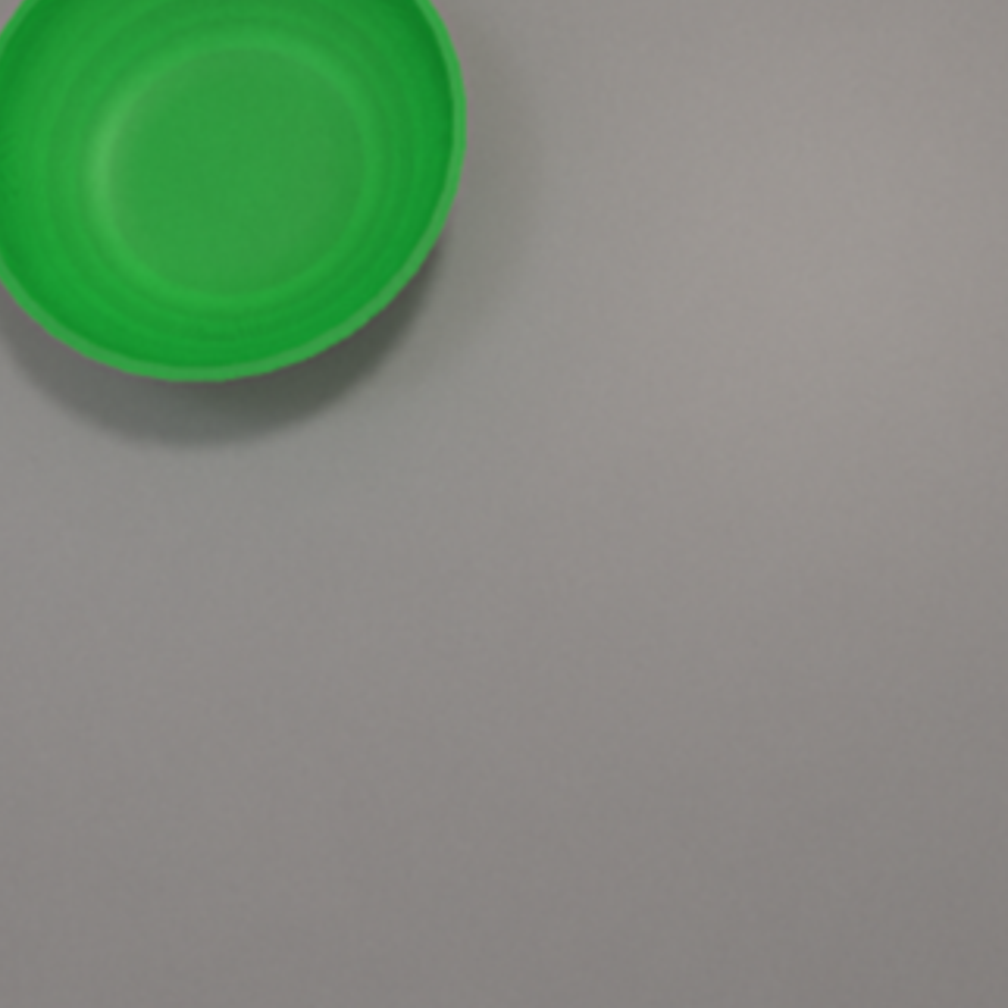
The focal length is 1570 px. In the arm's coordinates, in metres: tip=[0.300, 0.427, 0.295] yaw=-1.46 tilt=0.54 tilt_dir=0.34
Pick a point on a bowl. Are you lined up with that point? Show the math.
Bowl: at (214, 139)
Spot straight below the gripper: (506, 771)
Error right in the image ≈ -0.075 m
Error up in the image ≈ 0.152 m
Image right, in the arm's axes = (cos(yaw), sin(yaw)) = (cos(-1.46), sin(-1.46)) = (0.111, -0.994)
Image up, in the arm's axes = (-sin(yaw), cos(yaw)) = (0.994, 0.111)
Move = error right × image right + error up × image up = -0.075 × (0.111, -0.994) + 0.152 × (0.994, 0.111) = (0.143, 0.091) m
Goal = tip + move = (0.300, 0.427) + (0.143, 0.091) = (0.443, 0.518) m
Distance to move = √(0.143² + 0.091²) = 0.169 m
Lined up (within 0.02 m)? 0.169 ≥ 0.02, so no
